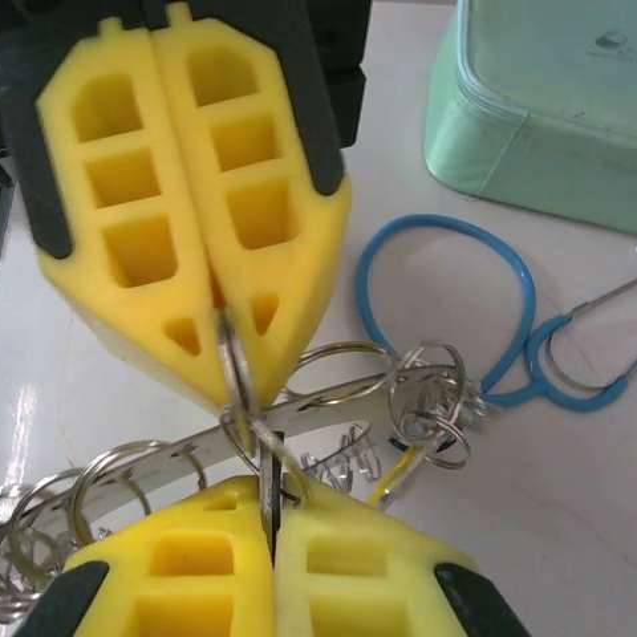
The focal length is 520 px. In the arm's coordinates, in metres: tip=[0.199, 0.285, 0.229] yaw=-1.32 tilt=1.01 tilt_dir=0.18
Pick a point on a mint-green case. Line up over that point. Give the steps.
Mint-green case: pixel (566, 108)
Spot straight below the gripper: (271, 504)
Error right in the picture ≈ 0.228 m
Error up in the picture ≈ 0.306 m
Picture right, in the arm's axes = (cos(yaw), sin(yaw)) = (cos(-1.32), sin(-1.32)) = (0.248, -0.969)
Picture up, in the arm's axes = (-sin(yaw), cos(yaw)) = (0.969, 0.248)
Move = error right × picture right + error up × picture up = 0.228 × (0.248, -0.969) + 0.306 × (0.969, 0.248) = (0.353, -0.145) m
New position = tip + move = (0.199, 0.285) + (0.353, -0.145) = (0.552, 0.140) m
Length of the move = √(0.353² + (-0.145)²) = 0.382 m
Lined up before moving (within 0.02 m)? 0.382 ≥ 0.02, so no
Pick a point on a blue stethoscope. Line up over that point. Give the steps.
Blue stethoscope: pixel (446, 305)
Spot straight below the gripper: (271, 504)
Error right in the picture ≈ 0.154 m
Error up in the picture ≈ 0.187 m
Picture right, in the arm's axes = (cos(yaw), sin(yaw)) = (cos(-1.32), sin(-1.32)) = (0.248, -0.969)
Picture up, in the arm's axes = (-sin(yaw), cos(yaw)) = (0.969, 0.248)
Move = error right × picture right + error up × picture up = 0.154 × (0.248, -0.969) + 0.187 × (0.969, 0.248) = (0.219, -0.103) m
New position = tip + move = (0.199, 0.285) + (0.219, -0.103) = (0.418, 0.182) m
Length of the move = √(0.219² + (-0.103)²) = 0.242 m
Lined up before moving (within 0.02 m)? 0.242 ≥ 0.02, so no
